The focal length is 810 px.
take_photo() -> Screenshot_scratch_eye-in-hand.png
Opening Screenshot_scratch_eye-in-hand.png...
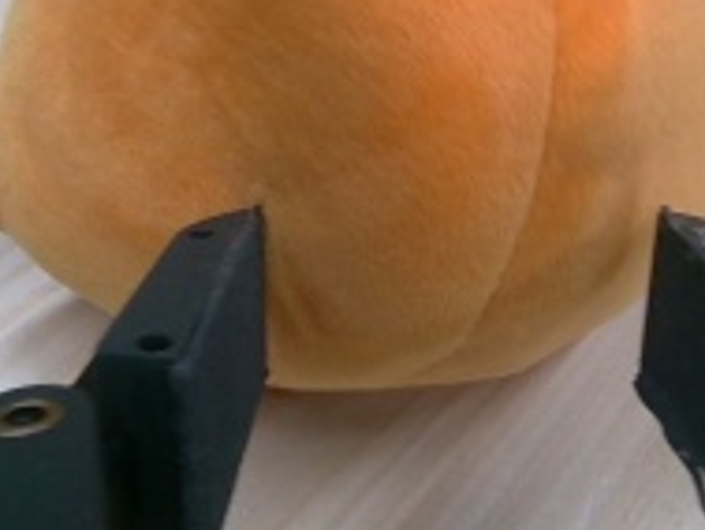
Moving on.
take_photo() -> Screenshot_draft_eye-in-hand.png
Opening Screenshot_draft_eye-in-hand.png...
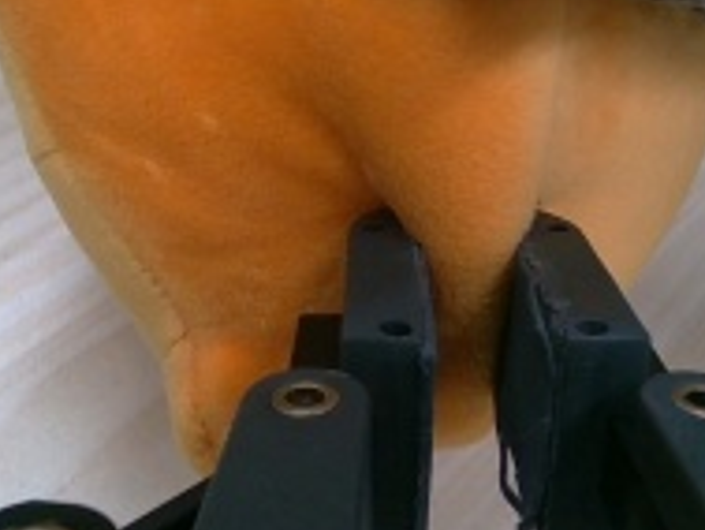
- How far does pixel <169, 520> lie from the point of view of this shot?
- 67 millimetres
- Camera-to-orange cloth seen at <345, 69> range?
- 100 millimetres
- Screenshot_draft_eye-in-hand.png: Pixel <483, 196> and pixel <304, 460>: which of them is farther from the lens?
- pixel <483, 196>
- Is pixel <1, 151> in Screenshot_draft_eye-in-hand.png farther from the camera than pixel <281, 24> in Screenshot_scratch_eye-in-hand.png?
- yes
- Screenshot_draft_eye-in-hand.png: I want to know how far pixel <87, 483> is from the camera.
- 143 millimetres
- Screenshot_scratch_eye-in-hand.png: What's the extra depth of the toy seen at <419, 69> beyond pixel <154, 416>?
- 30 millimetres
